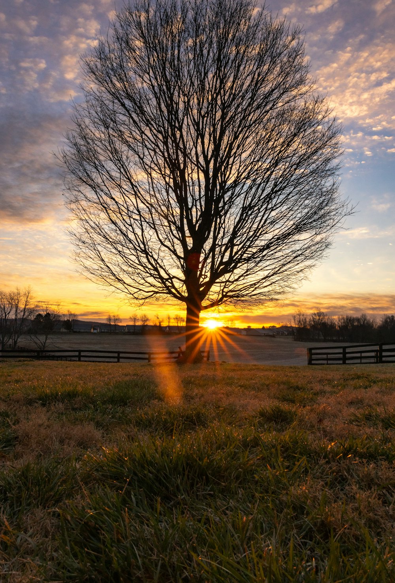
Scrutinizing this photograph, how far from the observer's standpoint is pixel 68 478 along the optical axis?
232cm

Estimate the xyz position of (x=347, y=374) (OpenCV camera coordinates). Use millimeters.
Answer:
(4232, 2359, 9648)

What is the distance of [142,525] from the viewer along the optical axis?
1717mm

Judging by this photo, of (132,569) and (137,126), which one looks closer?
(132,569)

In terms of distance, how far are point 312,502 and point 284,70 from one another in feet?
49.9

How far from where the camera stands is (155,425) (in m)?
3.68

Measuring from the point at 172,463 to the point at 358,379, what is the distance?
746 cm

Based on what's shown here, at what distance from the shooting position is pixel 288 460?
2.63 m

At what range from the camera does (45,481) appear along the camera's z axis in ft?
7.44

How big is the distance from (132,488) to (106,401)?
9.75 feet

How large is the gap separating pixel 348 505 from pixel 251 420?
1.89 m

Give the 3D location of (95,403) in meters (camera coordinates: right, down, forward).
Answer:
(-1.45, 1.59, 4.86)

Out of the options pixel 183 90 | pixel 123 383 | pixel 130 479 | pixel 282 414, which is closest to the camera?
pixel 130 479

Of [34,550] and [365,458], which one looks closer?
[34,550]

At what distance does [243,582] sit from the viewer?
4.26 feet

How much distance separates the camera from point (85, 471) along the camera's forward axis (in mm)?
2418

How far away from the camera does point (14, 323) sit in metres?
63.3

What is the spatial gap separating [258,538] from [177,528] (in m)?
0.39

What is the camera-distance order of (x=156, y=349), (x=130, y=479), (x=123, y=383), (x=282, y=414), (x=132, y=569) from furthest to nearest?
(x=156, y=349) → (x=123, y=383) → (x=282, y=414) → (x=130, y=479) → (x=132, y=569)

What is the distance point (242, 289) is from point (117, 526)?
546 inches

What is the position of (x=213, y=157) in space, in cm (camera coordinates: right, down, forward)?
(67, -563, 1430)

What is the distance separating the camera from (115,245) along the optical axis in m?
13.9

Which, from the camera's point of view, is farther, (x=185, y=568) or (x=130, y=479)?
(x=130, y=479)
